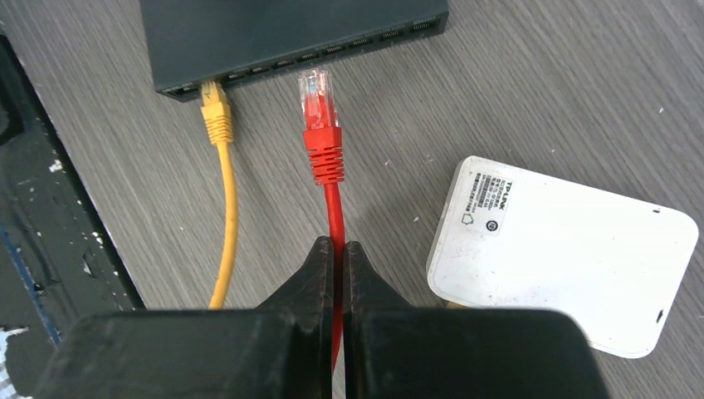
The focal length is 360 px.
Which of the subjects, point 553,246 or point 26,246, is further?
point 26,246

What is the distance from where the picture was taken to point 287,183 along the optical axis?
0.206 m

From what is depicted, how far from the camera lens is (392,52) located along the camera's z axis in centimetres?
19.6

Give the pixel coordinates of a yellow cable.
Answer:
(217,116)

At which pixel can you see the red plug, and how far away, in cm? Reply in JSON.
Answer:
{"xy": [320, 100], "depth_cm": 13.0}

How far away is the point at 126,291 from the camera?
0.224 meters

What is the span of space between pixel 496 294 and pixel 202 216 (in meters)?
0.167

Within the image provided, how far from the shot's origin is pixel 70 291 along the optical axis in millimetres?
231

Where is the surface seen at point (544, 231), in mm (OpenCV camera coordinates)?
(89, 12, 162)

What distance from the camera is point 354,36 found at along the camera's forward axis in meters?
0.175

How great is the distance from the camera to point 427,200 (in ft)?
0.635

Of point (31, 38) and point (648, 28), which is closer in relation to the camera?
point (648, 28)

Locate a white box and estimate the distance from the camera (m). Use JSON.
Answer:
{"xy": [574, 250], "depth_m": 0.160}

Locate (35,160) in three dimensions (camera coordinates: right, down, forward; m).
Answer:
(-0.205, -0.029, 0.233)

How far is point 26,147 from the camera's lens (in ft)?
0.766

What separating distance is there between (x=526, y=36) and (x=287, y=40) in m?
0.123

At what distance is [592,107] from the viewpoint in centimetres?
17.9

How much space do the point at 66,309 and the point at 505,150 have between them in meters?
0.287

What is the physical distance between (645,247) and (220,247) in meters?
0.214

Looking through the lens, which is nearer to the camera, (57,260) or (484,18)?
(484,18)
